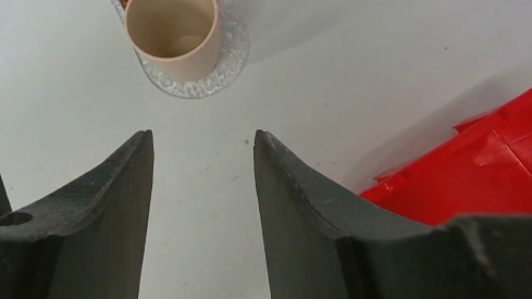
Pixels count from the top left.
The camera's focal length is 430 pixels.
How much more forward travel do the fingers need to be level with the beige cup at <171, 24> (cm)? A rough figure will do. Approx. 24 centimeters.
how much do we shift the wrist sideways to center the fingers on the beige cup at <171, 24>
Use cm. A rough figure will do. Roughly 3 centimeters to the left.
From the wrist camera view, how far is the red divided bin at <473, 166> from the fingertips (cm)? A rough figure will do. Looks like 35 centimeters.
